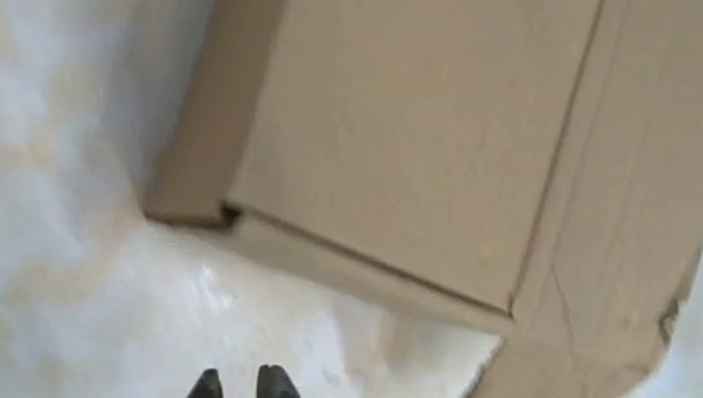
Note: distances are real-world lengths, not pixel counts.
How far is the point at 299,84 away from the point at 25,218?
0.075 metres

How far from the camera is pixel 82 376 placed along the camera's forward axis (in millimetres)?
184

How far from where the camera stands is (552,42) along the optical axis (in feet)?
0.669

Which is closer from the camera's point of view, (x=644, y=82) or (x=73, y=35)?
(x=73, y=35)

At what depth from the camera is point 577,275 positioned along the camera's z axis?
0.205 meters

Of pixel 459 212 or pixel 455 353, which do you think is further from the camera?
pixel 455 353

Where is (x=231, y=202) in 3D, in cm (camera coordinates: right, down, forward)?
(-2.5, 0.1, 15.5)

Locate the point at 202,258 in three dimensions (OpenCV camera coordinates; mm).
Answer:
(-42, 16, 204)

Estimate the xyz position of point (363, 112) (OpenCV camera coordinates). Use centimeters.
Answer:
(0.2, -1.9, 17.0)

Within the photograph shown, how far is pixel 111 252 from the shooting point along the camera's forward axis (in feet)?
0.618

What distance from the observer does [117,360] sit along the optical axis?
0.621ft

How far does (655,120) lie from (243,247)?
119 millimetres

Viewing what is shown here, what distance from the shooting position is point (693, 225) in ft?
0.733

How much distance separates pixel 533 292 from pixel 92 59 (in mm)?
126

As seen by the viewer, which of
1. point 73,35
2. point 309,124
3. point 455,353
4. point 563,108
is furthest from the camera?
point 455,353

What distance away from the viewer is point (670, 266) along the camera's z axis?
220 millimetres

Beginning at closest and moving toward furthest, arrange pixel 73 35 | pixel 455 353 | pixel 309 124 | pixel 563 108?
pixel 309 124 < pixel 73 35 < pixel 563 108 < pixel 455 353

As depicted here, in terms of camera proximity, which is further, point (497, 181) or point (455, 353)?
point (455, 353)

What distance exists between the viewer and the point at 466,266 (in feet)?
0.605

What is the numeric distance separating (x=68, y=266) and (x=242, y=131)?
0.061 metres

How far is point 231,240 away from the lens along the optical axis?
0.544 ft

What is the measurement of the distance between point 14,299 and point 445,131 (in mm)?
111

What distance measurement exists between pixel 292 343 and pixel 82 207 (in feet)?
0.248
